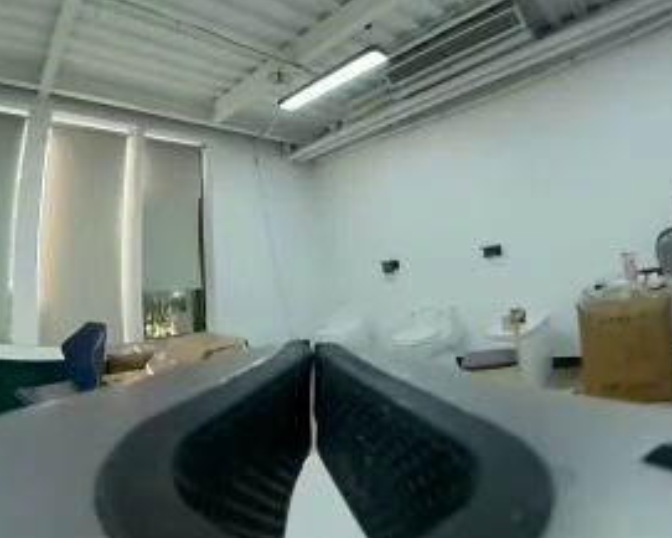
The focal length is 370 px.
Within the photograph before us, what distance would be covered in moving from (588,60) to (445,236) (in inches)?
86.77

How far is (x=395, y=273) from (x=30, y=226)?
3.735 meters

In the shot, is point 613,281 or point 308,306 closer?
point 613,281

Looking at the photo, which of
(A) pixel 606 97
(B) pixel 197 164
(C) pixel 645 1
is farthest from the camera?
(B) pixel 197 164

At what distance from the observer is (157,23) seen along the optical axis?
2229mm

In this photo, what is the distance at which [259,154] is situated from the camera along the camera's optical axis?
14.945ft

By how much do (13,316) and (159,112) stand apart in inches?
92.79

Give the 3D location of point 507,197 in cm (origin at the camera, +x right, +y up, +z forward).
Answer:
(163.6, 62.4, 338.7)

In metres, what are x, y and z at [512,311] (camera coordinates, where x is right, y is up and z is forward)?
(1.145, -0.311, 2.424)

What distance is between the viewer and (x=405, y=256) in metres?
4.254

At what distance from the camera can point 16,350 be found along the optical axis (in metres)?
2.332

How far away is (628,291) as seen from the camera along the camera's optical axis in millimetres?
2263

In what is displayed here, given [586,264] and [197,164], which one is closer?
[586,264]

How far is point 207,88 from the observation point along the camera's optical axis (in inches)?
132.66

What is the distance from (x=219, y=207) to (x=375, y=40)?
2.520 metres

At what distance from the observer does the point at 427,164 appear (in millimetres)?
3927

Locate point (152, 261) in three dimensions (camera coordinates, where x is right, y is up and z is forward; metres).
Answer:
(-1.897, 0.012, 3.712)

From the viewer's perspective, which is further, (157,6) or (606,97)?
(606,97)

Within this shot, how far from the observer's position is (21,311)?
8.942 feet

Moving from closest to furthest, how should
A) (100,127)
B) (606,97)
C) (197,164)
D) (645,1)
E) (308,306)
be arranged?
(645,1) < (606,97) < (100,127) < (197,164) < (308,306)

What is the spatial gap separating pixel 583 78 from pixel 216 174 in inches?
155.66

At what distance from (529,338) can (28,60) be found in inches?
186.33

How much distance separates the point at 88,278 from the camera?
3.221 m
